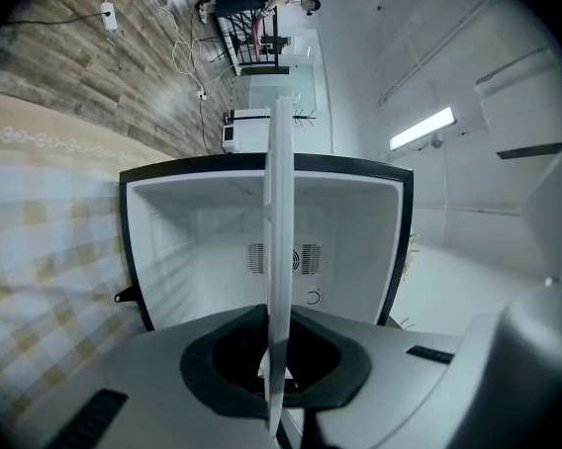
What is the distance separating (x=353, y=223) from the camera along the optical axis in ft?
0.892

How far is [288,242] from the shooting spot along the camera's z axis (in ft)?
0.252

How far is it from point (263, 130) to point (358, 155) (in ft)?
6.184

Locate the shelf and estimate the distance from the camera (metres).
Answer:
(279, 263), 0.077 metres

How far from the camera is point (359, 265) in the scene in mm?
249

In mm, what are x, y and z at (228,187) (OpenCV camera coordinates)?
(-72, -51, 194)

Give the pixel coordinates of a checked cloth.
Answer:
(29,263)

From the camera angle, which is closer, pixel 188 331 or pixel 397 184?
pixel 188 331

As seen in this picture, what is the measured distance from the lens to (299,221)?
0.352 m

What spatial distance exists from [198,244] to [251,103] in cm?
362.9

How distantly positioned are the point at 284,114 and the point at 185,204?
0.940 feet

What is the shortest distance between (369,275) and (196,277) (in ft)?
1.244

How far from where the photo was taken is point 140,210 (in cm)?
17.4

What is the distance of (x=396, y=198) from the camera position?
17.3 cm

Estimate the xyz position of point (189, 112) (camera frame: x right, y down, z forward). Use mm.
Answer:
(-1043, -1335, 1337)

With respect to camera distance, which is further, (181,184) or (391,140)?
(391,140)

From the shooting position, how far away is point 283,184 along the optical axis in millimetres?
75

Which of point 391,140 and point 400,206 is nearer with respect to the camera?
point 400,206

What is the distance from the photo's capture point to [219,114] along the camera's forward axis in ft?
6.990
